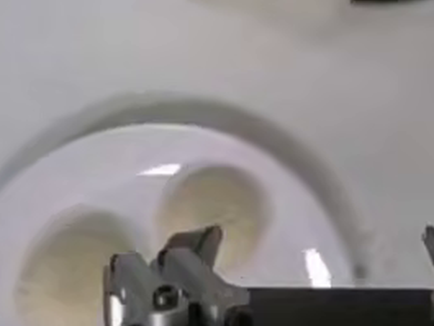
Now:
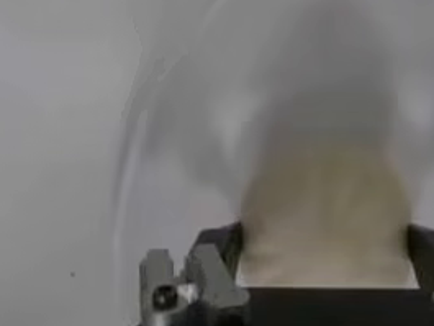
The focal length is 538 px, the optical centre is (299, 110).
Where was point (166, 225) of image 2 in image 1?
[6, 267]
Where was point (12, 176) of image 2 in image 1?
out of view
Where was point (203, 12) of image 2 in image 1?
[72, 137]
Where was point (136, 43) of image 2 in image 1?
[22, 145]
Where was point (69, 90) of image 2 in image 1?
out of view
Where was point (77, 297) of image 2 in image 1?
out of view
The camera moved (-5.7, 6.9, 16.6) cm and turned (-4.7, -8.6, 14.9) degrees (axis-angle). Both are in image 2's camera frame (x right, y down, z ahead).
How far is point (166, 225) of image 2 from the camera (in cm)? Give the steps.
Same point in image 1: (6, 267)
Lens distortion: small
Without the rotation = (6, 267) rotated by (4.7, 8.6, -14.9) degrees = (148, 267)
Parallax in y = 267 - 225 = 42 px
Pixels from centre = 267 - 110 = 157 px
Depth = (focal length · move down - pixels from centre · move ahead) / parallax = (538 · 6.9 - 157 · 16.6) / 42 = (3712.2 - 2606.2) / 42 = 1106 / 42 = 26.3 cm
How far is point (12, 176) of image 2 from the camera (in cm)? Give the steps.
Same point in image 1: out of view, so can't triangulate
Depth ≈ 25.6 cm
